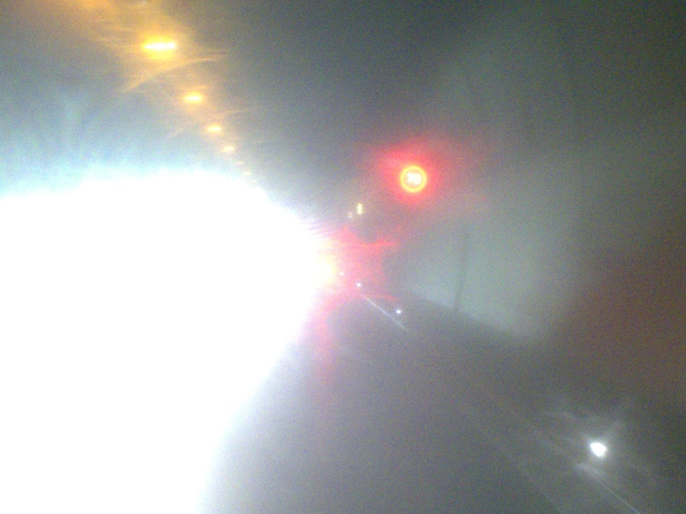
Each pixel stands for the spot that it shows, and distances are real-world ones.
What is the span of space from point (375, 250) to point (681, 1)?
19.8m

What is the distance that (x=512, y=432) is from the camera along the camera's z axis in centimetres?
1437

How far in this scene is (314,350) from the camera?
34.8 m

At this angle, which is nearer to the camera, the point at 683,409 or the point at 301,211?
the point at 683,409

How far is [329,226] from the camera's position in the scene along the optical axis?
115ft

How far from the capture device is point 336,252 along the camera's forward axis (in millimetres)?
34944

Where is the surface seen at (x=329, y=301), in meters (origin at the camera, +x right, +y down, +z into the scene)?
(-0.25, 0.85, 34.85)

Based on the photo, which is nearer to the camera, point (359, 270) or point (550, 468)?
point (550, 468)

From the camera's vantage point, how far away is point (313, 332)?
3490 centimetres

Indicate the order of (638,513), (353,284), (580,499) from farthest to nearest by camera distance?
1. (353,284)
2. (580,499)
3. (638,513)

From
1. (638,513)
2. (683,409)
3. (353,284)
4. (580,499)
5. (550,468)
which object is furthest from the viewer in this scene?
(353,284)

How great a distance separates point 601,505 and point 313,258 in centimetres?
2464

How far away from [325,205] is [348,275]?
1.39 meters

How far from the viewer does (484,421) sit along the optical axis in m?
15.7

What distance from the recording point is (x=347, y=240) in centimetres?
3491

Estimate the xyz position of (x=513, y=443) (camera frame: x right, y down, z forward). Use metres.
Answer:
(1.29, 1.40, 13.85)

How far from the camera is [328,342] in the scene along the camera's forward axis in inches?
1375

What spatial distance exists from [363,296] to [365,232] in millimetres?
1220

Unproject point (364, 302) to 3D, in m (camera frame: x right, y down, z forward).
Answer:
(0.41, 0.85, 34.85)

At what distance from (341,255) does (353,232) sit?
0.50m

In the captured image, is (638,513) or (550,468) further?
(550,468)

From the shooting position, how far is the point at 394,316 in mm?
34659

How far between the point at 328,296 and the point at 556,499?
23981mm
